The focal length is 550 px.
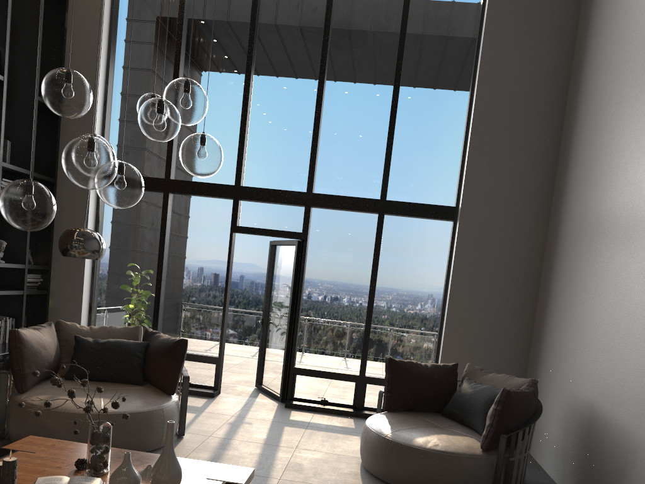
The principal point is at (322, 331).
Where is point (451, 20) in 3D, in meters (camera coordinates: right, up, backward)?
(1.45, 3.48, -6.17)

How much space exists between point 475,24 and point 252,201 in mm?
3183

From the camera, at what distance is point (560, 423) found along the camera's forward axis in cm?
490

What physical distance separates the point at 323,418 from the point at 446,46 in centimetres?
440

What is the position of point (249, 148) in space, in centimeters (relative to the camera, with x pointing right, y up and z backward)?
(-87, 217, -652)

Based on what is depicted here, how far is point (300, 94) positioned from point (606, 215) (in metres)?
3.71

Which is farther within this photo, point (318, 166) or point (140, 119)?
point (318, 166)

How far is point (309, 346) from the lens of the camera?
6644 mm

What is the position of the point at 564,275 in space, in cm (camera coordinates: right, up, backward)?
(231, 53, -526)

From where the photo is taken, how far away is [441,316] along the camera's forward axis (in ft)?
20.8

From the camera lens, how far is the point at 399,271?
646 centimetres

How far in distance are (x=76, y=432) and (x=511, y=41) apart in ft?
18.8

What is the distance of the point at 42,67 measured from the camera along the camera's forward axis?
21.0 feet

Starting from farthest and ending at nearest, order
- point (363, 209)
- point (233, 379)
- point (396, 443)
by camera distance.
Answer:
point (233, 379) > point (363, 209) > point (396, 443)

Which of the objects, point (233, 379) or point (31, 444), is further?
point (233, 379)

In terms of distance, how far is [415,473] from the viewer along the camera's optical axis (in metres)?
4.14

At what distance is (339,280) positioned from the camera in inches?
257

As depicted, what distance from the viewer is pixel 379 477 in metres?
4.38

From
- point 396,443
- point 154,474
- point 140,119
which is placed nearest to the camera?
point 140,119

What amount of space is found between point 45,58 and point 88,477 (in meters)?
5.63

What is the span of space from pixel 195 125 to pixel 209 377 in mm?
3030

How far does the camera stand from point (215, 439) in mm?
4975

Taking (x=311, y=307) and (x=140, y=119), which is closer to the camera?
(x=140, y=119)
